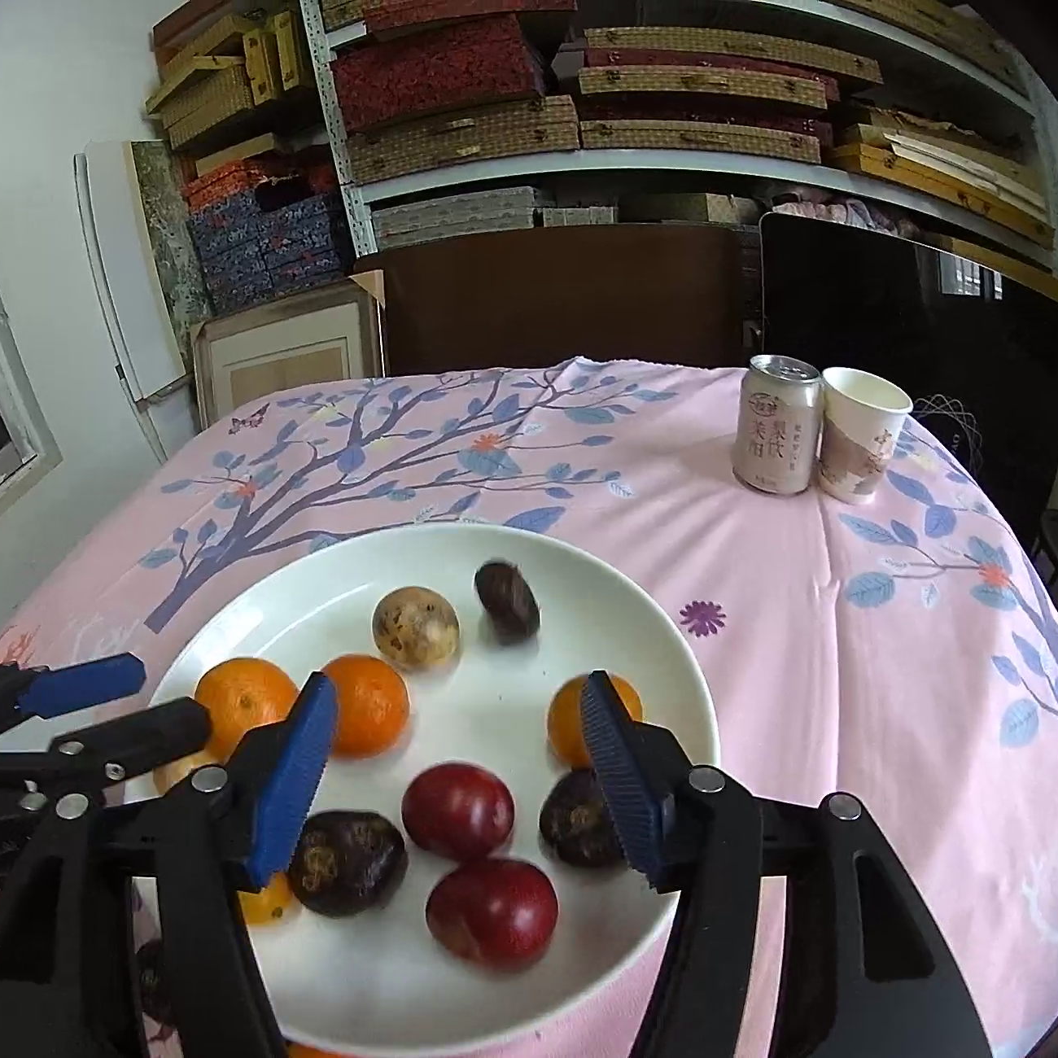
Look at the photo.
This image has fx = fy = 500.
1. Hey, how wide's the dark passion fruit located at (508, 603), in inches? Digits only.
1.0
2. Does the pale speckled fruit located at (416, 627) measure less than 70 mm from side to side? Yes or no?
yes
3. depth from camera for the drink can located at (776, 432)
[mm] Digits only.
286
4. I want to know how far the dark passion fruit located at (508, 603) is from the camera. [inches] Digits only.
9.3
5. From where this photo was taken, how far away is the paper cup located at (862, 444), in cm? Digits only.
25.5
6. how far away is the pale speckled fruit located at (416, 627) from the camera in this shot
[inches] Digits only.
8.7
